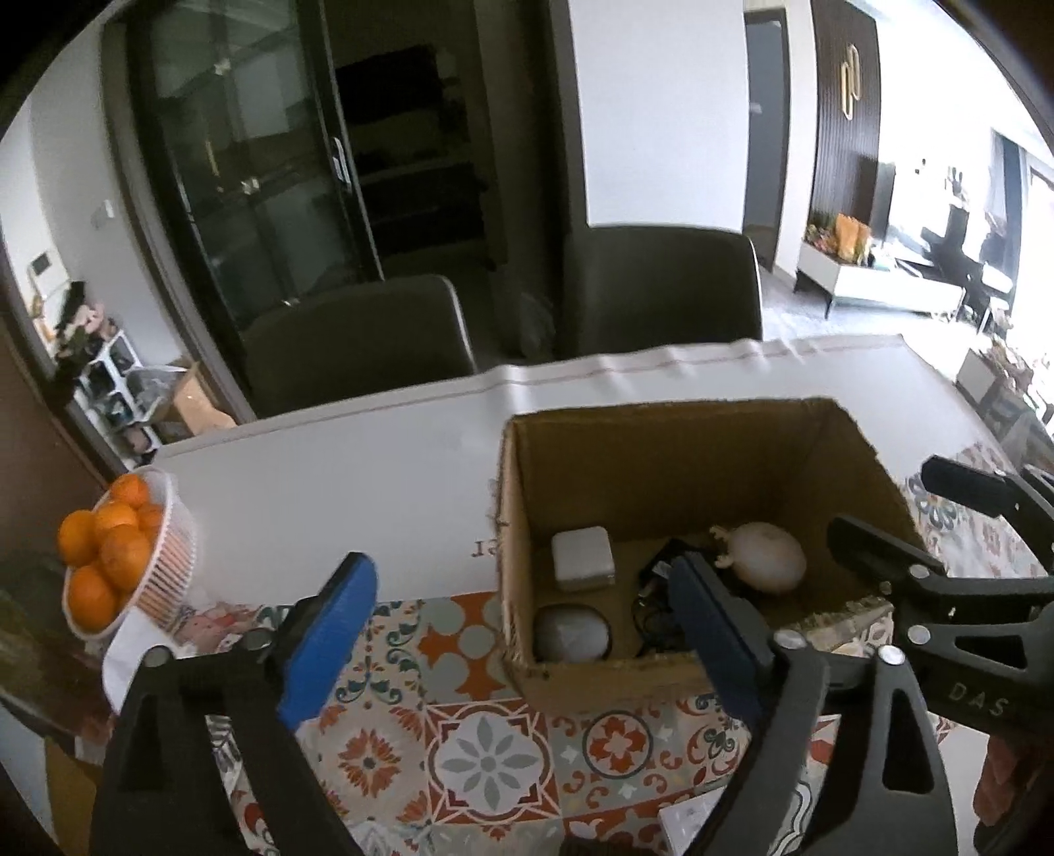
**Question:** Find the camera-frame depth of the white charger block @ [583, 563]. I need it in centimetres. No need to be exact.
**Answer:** About 29 centimetres from the camera.

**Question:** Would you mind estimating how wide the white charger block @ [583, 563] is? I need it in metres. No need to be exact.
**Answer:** It's about 0.04 metres across.

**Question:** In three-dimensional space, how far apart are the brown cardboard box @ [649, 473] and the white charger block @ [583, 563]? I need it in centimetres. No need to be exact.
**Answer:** 8 centimetres or so.

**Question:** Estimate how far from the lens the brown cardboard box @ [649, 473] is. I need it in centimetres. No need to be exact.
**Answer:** Depth: 27 centimetres.

